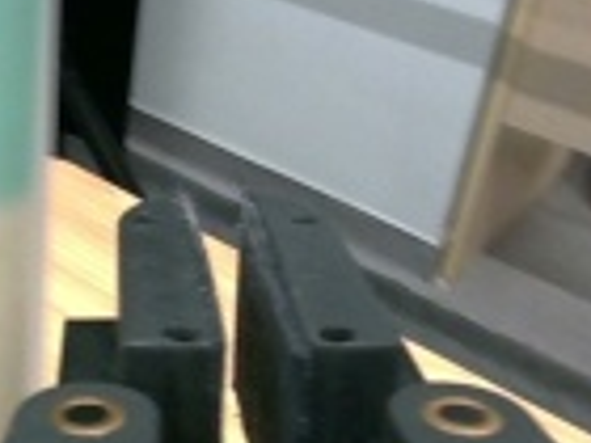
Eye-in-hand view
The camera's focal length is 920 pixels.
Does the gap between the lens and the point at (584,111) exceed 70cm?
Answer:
yes
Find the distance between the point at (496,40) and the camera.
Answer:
Roughly 147.9cm from the viewpoint.
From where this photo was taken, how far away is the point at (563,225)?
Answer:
196.6cm.
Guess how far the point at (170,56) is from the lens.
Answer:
Roughly 182.3cm.
